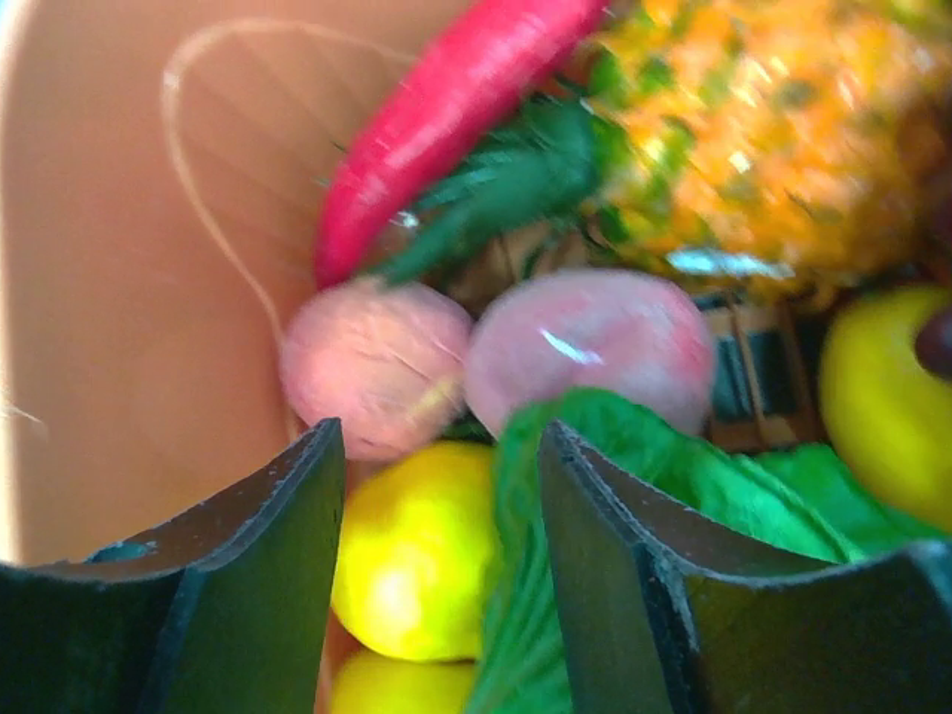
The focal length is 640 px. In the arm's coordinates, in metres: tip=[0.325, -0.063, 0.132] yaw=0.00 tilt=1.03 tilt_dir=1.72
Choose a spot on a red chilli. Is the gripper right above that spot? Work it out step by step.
Red chilli: pixel (513, 37)
Spot straight below the gripper: (490, 433)
Error right in the image ≈ 0.016 m
Error up in the image ≈ 0.107 m
Image right, in the arm's axes = (cos(yaw), sin(yaw)) = (cos(0.00), sin(0.00)) = (1.000, 0.000)
Image up, in the arm's axes = (-sin(yaw), cos(yaw)) = (0.000, 1.000)
Move = error right × image right + error up × image up = 0.016 × (1.000, 0.000) + 0.107 × (0.000, 1.000) = (0.016, 0.107) m
Goal = tip + move = (0.325, -0.063) + (0.016, 0.107) = (0.341, 0.044) m
Length of the move = √(0.016² + 0.107²) = 0.108 m
Lined up (within 0.02 m)? 0.108 ≥ 0.02, so no
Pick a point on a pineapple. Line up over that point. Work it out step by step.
Pineapple: pixel (741, 145)
Spot straight below the gripper: (490, 433)
Error right in the image ≈ 0.071 m
Error up in the image ≈ 0.067 m
Image right, in the arm's axes = (cos(yaw), sin(yaw)) = (cos(0.00), sin(0.00)) = (1.000, 0.000)
Image up, in the arm's axes = (-sin(yaw), cos(yaw)) = (0.000, 1.000)
Move = error right × image right + error up × image up = 0.071 × (1.000, 0.000) + 0.067 × (0.000, 1.000) = (0.071, 0.067) m
Goal = tip + move = (0.325, -0.063) + (0.071, 0.067) = (0.396, 0.004) m
Length of the move = √(0.071² + 0.067²) = 0.098 m
Lined up to begin with (within 0.02 m)? 0.098 ≥ 0.02, so no
